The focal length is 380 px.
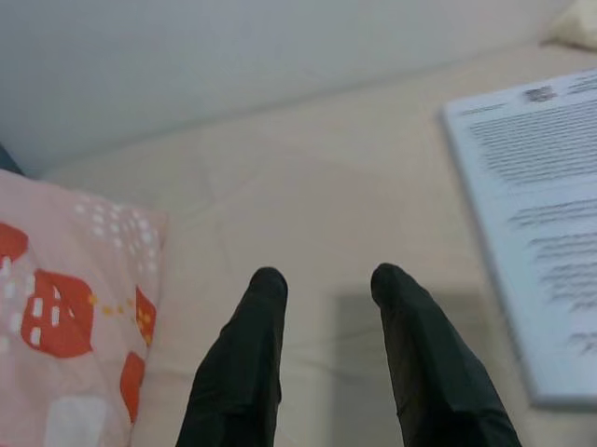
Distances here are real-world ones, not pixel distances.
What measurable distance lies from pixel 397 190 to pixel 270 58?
0.45 metres

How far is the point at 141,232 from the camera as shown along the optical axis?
0.51 metres

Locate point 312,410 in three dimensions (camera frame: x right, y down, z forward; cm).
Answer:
(1.0, 15.8, 32.3)

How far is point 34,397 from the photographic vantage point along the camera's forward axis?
0.27 meters

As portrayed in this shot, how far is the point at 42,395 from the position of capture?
0.27 meters

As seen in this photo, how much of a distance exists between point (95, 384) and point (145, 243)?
8.52 inches

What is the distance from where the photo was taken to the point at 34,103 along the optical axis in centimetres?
76.4

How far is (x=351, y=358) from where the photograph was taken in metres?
0.35

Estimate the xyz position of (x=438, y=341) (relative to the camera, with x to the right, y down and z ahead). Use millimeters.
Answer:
(26, 22, 71)

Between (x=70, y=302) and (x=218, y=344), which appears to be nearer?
(x=218, y=344)

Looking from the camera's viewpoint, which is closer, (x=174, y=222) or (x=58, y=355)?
(x=58, y=355)

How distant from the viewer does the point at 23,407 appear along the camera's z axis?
25.9cm

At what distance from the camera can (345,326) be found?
377 millimetres

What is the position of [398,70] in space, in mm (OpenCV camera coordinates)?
(224, -353, 870)

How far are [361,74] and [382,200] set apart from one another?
458 millimetres

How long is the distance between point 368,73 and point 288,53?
189 millimetres

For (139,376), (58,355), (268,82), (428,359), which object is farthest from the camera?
(268,82)

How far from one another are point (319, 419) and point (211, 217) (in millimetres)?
337

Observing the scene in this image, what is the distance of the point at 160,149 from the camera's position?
78.5 cm

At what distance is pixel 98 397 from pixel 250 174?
0.41 m

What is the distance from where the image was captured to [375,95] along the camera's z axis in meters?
0.81

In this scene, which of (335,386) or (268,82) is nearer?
(335,386)

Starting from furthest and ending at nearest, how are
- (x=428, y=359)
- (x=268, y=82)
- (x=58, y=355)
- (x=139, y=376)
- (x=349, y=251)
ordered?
(x=268, y=82) → (x=349, y=251) → (x=139, y=376) → (x=58, y=355) → (x=428, y=359)
